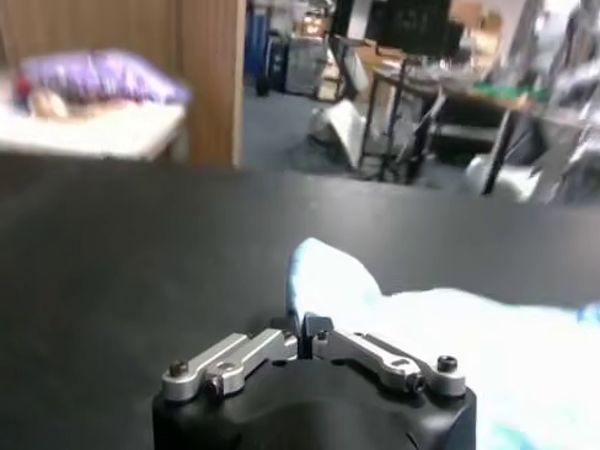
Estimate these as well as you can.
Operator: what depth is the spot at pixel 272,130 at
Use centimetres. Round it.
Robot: approx. 400 cm
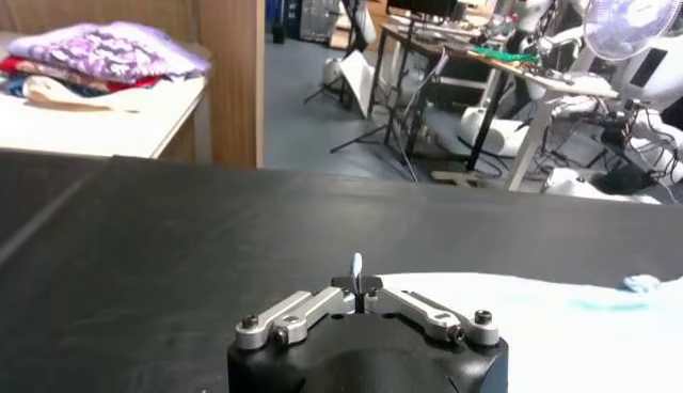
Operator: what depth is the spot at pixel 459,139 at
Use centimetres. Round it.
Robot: approx. 298 cm
